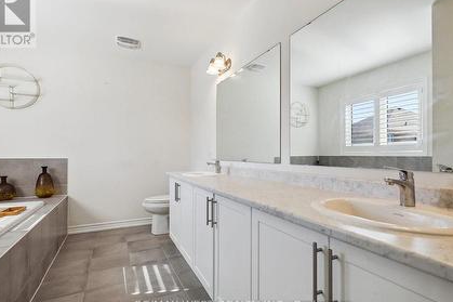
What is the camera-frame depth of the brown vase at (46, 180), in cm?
316.4
